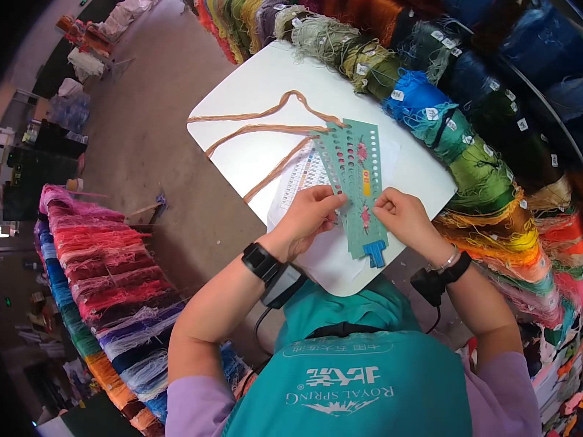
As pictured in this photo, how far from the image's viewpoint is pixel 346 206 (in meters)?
0.387

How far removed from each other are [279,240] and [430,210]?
0.315 meters

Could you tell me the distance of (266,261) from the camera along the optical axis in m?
0.303

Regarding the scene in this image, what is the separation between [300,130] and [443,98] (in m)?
0.289

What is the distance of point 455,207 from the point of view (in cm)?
39.4

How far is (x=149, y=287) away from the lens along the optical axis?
897mm

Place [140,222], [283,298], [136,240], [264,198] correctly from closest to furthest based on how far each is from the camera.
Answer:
[283,298]
[264,198]
[136,240]
[140,222]

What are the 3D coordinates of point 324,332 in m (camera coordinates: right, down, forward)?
(0.051, 0.189, 0.334)

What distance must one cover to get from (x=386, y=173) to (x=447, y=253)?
0.198m

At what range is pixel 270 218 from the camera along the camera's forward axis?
17.30 inches

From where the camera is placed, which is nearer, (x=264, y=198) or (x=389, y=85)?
(x=389, y=85)

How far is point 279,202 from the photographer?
441 millimetres

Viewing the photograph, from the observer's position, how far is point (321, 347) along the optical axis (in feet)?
0.804

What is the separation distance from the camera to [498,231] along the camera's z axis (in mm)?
302

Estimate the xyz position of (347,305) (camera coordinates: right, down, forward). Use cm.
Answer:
(10.4, 16.6, 39.6)

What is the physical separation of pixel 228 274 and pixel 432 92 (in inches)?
17.89

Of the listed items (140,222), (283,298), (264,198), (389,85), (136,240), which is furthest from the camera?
(140,222)

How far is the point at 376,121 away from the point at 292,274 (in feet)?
1.156

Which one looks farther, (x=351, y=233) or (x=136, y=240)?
(x=136, y=240)

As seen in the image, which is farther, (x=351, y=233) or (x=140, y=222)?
(x=140, y=222)

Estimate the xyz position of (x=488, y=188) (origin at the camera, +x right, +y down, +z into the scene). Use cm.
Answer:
(34.2, -5.7, 27.9)

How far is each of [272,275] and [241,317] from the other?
8.0 cm

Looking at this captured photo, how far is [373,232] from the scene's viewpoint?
1.299 feet
